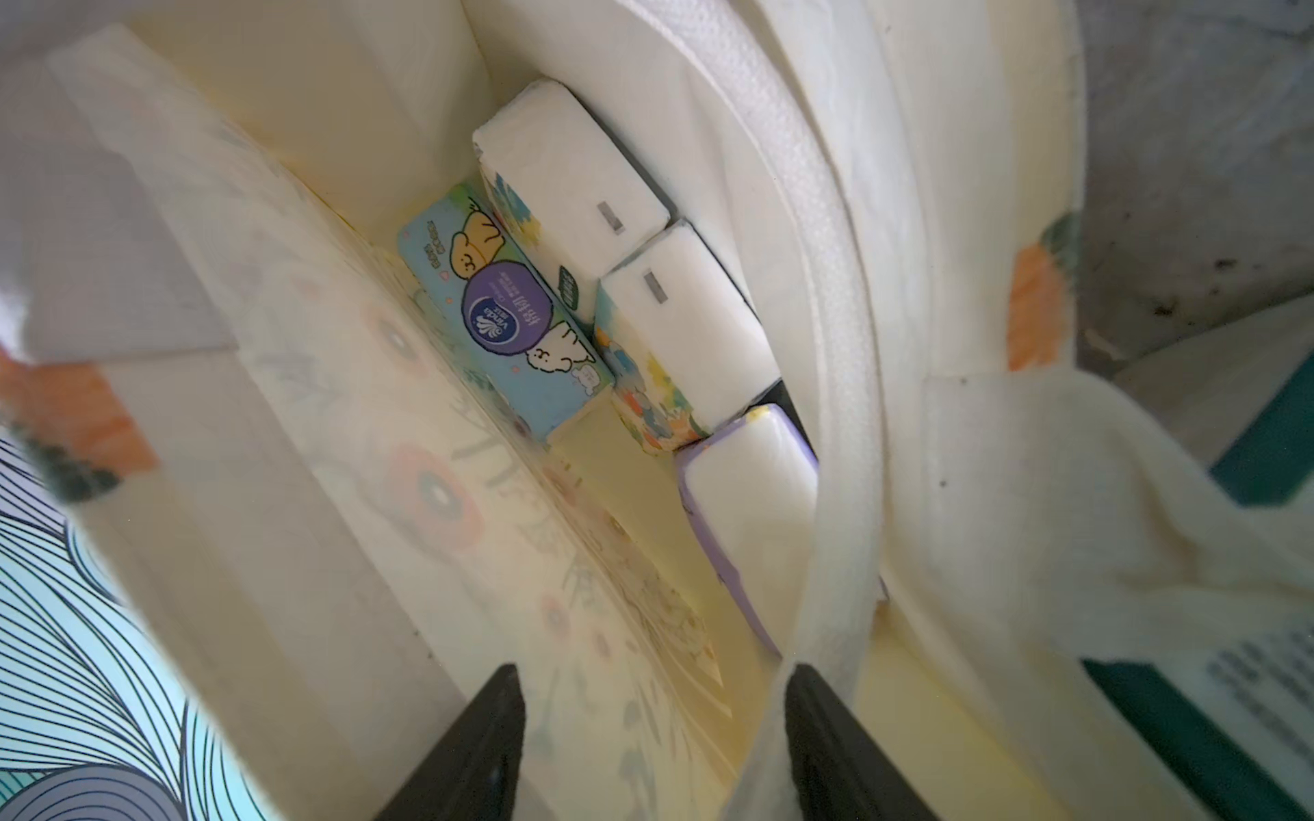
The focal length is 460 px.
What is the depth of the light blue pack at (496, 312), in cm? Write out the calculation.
Actual size ≈ 13.3 cm
Opposite edges: (424, 212), (573, 417)
Apparent size = √((573 - 424)² + (417 - 212)²) = 253 px
Distance = focal length · actual size / apparent size = 460 · 13.3 / 253 = 24.2 cm
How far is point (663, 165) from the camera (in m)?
0.187
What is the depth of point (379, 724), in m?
0.078
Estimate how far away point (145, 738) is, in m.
0.446
